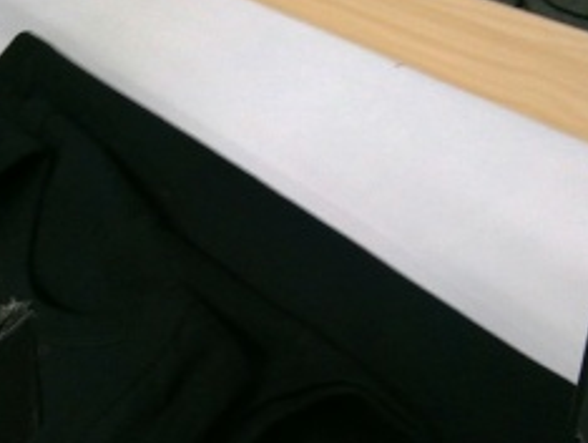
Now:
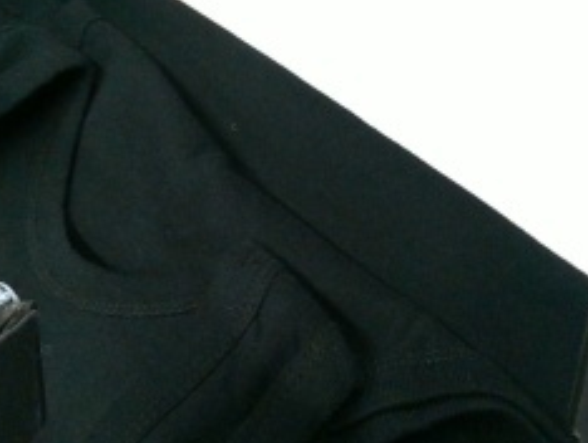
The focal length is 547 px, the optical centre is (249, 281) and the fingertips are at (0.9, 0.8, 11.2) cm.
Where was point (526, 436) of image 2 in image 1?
[374, 411]
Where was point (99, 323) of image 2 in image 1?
[58, 352]
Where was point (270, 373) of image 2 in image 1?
[184, 376]
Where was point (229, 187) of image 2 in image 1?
[161, 241]
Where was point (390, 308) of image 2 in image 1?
[281, 326]
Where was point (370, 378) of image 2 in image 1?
[263, 377]
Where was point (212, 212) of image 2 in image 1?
[147, 261]
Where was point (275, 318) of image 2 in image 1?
[189, 336]
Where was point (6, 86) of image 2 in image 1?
out of view
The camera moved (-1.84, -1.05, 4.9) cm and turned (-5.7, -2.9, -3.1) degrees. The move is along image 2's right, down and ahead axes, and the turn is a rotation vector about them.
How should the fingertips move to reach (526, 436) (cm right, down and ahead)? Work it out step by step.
Match in image 1: (374, 411)
Lens distortion: small
With the camera's turn undone = (374, 411) rotated by (5.7, 2.9, 3.1) degrees = (395, 363)
Parallax in x = 395 - 526 = -131 px
Pixels from centre = 395 - 249 = 146 px
Depth = (focal length * move right - pixels from centre * move ahead) / parallax = (547 * (-1.84) - 146 * 4.9) / (-131) = (-1006.48 - 715.4) / (-131) = -1721.88 / (-131) = 13.1 cm
Right of the camera = (x - centre x) * depth / focal length = (526 - 249) * 13.1 / 547 = 6.6 cm
Down from the camera = (y - centre y) * depth / focal length = (436 - 281) * 13.1 / 547 = 3.7 cm
Offset = (right, down, depth) - fingertips = (6.6, 3.7, 13.1) - (0.9, 0.8, 11.2) = (5.7, 2.9, 1.9) cm
Between the fingers? no
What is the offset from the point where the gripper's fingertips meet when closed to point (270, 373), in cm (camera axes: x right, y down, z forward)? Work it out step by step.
Match in image 1: (184, 376)
Lens distortion: small
With the camera's turn undone = (184, 376) rotated by (5.7, 2.9, 3.1) degrees = (209, 318)
Parallax in x = 209 - 270 = -61 px
Pixels from centre = 209 - 249 = -40 px
Depth = (focal length * move right - pixels from centre * move ahead) / parallax = (547 * (-1.84) - (-40) * 4.9) / (-61) = (-1006.48 - (-196)) / (-61) = -810.48 / (-61) = 13.3 cm
Right of the camera = (x - centre x) * depth / focal length = (270 - 249) * 13.3 / 547 = 0.5 cm
Down from the camera = (y - centre y) * depth / focal length = (373 - 281) * 13.3 / 547 = 2.2 cm
Offset = (right, down, depth) - fingertips = (0.5, 2.2, 13.3) - (0.9, 0.8, 11.2) = (-0.4, 1.4, 2.1) cm
Between the fingers? no
